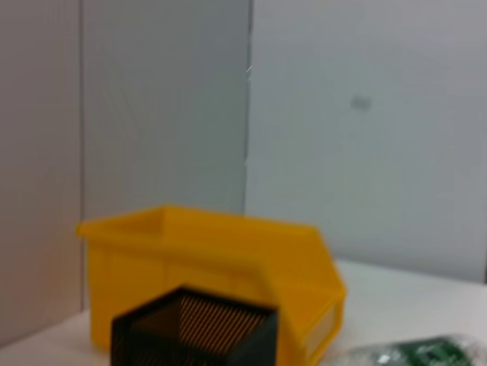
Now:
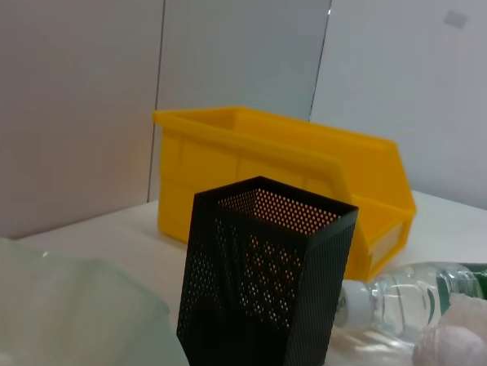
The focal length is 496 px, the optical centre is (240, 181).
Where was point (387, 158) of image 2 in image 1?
[312, 244]
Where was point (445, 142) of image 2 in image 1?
[370, 213]
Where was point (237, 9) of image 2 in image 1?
[158, 112]
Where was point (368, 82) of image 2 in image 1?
[292, 164]
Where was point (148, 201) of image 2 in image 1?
[82, 309]
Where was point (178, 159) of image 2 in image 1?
[105, 270]
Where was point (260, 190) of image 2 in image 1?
[185, 298]
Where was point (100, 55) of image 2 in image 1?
[19, 175]
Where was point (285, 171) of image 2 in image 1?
[212, 272]
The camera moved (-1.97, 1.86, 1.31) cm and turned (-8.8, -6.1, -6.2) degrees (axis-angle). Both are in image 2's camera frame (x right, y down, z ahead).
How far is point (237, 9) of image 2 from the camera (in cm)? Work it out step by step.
In image 1: (158, 112)
Lens distortion: small
Corrected for the turn = (158, 112) rotated by (8.8, 6.1, 6.2) degrees = (222, 27)
Shift in y = 27 - 9 = 18 px
Pixels from centre = 27 - 181 = -154 px
Depth = (focal length · move down - pixels from centre · move ahead) / shift = (496 · 1.86 - (-154) · 1.31) / 18 = (922.56 - (-201.74)) / 18 = 1124.3 / 18 = 62.5 cm
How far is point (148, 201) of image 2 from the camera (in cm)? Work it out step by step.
In image 1: (82, 309)
Lens distortion: small
Corrected for the turn = (82, 309) rotated by (8.8, 6.1, 6.2) degrees = (133, 214)
Shift in x = 133 - 148 = -15 px
Pixels from centre = 133 - 240 = -107 px
Depth = (focal length · move right - pixels from centre · move ahead) / shift = (496 · (-1.97) - (-107) · 1.31) / (-15) = (-977.12 - (-140.17)) / (-15) = -836.95 / (-15) = 55.8 cm
